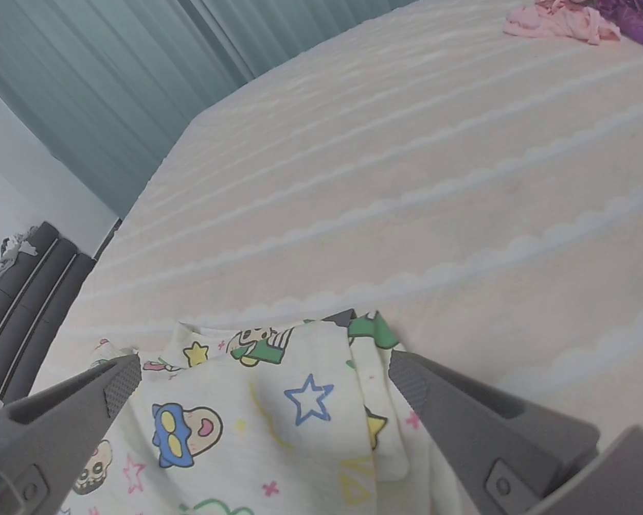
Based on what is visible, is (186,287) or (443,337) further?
(186,287)

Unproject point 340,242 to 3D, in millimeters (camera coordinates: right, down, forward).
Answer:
(16, -12, 227)

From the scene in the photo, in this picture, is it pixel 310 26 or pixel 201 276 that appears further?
pixel 310 26

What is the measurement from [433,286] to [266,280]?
13.5 cm

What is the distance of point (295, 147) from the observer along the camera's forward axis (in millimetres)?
371

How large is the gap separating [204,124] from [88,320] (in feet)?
2.52

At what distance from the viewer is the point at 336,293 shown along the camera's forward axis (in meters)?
0.20

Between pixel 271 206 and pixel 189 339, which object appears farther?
pixel 271 206

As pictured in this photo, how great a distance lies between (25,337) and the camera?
3.125 feet

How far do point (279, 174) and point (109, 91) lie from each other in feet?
5.54

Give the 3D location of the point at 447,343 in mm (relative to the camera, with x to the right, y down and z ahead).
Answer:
(73, 49, 149)

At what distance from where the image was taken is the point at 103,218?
65.91 inches

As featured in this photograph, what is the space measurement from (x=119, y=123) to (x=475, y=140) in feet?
6.38

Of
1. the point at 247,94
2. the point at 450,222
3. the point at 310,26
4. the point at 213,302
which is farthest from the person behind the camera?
the point at 310,26

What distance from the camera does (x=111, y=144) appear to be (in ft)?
4.49

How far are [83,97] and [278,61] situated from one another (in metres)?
1.30

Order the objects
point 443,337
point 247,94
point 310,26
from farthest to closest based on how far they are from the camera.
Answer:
1. point 310,26
2. point 247,94
3. point 443,337

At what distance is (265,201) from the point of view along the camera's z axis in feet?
1.03

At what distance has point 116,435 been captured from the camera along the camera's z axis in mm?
133

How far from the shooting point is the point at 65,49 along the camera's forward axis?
80.2cm

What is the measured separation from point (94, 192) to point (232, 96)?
161.9 centimetres

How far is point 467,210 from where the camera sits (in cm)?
19.3

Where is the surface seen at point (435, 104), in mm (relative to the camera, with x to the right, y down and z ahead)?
(146, -177, 290)
